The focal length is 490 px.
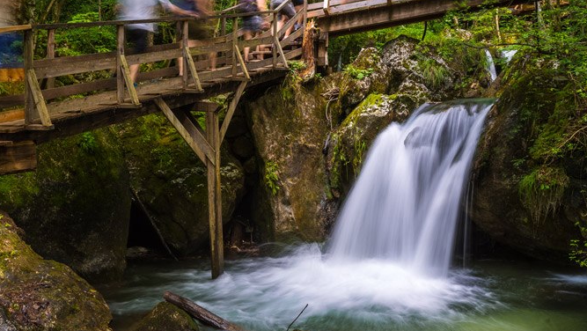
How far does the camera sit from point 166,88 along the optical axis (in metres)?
7.00

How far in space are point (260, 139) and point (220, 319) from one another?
4.83 meters

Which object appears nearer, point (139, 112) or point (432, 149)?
point (139, 112)

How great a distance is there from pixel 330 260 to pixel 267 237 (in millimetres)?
1710

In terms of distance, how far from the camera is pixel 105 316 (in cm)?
510

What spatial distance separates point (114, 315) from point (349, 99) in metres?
6.09

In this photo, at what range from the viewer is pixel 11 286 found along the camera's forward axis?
14.9 feet

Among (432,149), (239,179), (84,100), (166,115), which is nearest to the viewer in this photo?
(84,100)

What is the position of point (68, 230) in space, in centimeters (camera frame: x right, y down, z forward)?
(-341, 98, 746)

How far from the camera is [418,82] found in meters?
10.6

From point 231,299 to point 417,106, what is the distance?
5.20 meters

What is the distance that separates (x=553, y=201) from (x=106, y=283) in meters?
6.56

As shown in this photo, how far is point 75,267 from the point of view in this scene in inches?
294

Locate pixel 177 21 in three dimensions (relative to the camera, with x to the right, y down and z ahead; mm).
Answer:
(-1666, -2063, 7091)

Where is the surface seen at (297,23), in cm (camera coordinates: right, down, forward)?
(10, -327, 1137)

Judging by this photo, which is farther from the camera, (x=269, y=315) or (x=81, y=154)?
(x=81, y=154)

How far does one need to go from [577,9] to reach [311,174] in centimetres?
542

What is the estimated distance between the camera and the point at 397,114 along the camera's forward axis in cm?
938

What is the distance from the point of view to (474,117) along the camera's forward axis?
8.14 metres

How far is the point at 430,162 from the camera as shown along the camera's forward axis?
8.29 m

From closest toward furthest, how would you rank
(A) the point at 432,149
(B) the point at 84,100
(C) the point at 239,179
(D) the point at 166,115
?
(B) the point at 84,100
(D) the point at 166,115
(A) the point at 432,149
(C) the point at 239,179

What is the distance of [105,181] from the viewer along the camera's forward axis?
801cm

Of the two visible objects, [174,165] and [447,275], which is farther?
[174,165]
